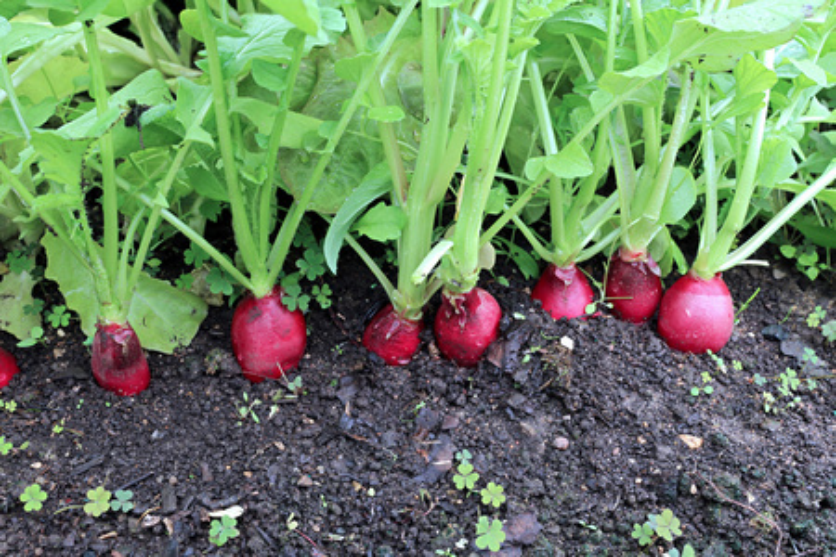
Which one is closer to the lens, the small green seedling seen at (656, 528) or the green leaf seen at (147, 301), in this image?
Weighing the small green seedling seen at (656, 528) against the green leaf seen at (147, 301) for camera distance, the nearer is the small green seedling.
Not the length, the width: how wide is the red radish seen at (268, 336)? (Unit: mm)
The red radish seen at (268, 336) measures 30 mm across.
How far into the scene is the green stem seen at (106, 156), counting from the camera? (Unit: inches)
The distance from the camera to the green stem seen at (106, 156) is 14.2 in.
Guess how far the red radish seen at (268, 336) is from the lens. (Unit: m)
Relative to the camera, the red radish seen at (268, 336) sits at a depth of 0.411 m.
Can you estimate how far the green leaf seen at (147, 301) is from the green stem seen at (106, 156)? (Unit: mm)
The straight-line distance between the green stem seen at (106, 156) and the green leaf seen at (147, 301) is 87 mm.
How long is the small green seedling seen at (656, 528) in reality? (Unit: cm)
Tip to tip, the small green seedling seen at (656, 528) measures about 1.7 cm.
